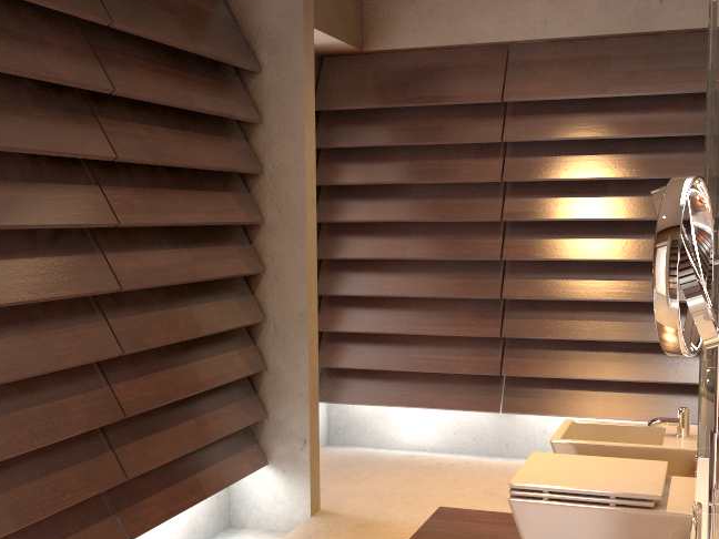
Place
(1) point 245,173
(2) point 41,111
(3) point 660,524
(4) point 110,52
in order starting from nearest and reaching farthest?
(3) point 660,524 < (2) point 41,111 < (4) point 110,52 < (1) point 245,173

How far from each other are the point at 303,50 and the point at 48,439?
180cm

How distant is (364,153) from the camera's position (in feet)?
16.7

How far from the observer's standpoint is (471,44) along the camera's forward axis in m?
4.89

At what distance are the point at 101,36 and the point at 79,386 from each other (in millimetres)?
1036

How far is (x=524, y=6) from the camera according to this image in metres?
4.76

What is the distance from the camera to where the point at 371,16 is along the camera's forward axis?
5.02 meters

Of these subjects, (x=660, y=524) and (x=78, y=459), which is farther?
(x=78, y=459)

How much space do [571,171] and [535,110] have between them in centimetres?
36

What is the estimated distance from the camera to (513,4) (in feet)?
15.7

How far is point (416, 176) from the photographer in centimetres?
492

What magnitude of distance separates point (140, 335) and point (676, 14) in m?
2.94

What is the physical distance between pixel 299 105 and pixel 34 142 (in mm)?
1366

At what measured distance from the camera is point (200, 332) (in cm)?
332

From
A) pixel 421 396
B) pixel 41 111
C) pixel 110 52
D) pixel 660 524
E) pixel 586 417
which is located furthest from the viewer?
pixel 421 396

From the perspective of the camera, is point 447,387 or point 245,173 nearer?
point 245,173

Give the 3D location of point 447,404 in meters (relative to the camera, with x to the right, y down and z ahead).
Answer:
(0.44, 0.68, 4.92)

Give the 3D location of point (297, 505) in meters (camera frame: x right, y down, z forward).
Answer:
(-0.24, 0.92, 3.81)

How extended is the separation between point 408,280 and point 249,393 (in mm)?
1441

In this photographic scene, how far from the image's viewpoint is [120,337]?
2.91 metres

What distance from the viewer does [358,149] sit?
5.10 m

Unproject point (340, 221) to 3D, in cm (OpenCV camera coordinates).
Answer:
(-10, -25, 506)

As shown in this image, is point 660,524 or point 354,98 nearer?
point 660,524
